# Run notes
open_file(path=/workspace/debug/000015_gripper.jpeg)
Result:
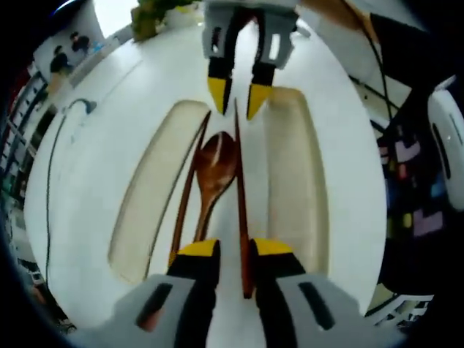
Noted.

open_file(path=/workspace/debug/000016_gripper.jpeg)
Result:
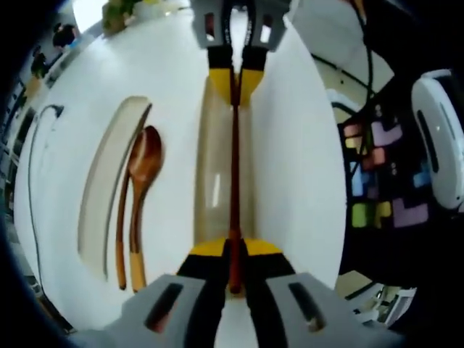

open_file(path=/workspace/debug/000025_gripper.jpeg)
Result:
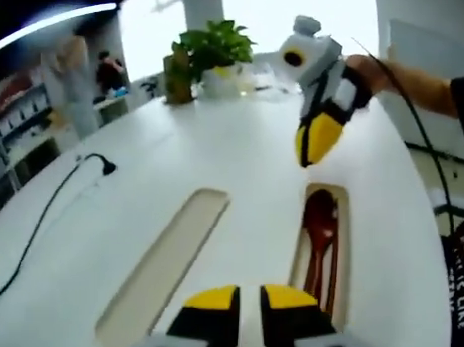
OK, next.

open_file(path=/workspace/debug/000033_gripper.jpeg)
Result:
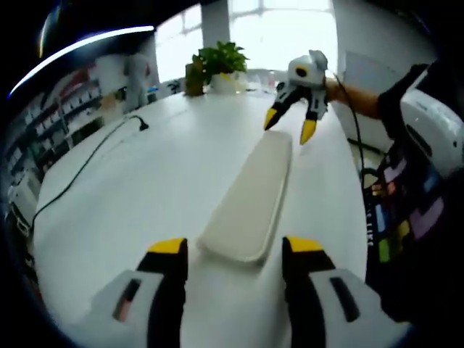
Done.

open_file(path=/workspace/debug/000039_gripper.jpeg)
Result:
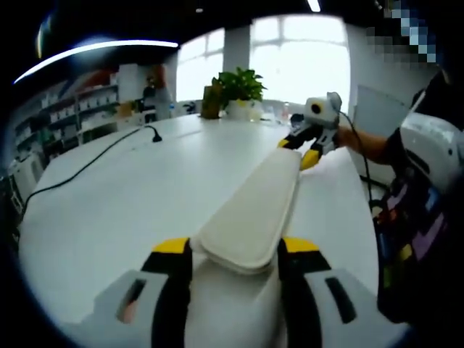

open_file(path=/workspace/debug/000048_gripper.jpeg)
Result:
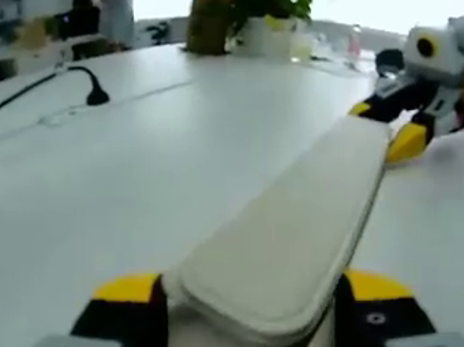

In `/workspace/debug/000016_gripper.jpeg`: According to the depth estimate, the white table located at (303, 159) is 15.9 centimeters from the camera.
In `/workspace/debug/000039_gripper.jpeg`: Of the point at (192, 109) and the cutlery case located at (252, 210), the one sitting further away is the point at (192, 109).
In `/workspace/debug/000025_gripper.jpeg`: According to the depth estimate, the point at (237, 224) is 23.5 centimeters from the camera.
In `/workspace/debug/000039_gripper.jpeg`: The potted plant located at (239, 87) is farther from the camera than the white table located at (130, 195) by 68.6 centimeters.
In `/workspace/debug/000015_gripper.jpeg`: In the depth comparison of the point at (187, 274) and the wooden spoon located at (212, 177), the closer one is the point at (187, 274).
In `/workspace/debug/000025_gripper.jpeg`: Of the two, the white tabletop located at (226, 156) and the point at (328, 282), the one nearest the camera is the point at (328, 282).
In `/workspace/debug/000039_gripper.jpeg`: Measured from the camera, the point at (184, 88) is 344.9 centimeters away.
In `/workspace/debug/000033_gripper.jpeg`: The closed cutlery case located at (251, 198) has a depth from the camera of 15.6 centimeters.
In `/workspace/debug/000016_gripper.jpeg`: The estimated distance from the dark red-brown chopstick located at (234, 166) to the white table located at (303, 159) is 8.1 centimeters.
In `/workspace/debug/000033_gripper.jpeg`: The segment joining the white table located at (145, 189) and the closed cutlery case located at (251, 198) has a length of 16.4 centimeters.
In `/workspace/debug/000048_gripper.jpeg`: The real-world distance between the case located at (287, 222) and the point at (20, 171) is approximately 23.4 centimeters.
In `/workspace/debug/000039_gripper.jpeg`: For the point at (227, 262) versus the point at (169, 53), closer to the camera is the point at (227, 262).
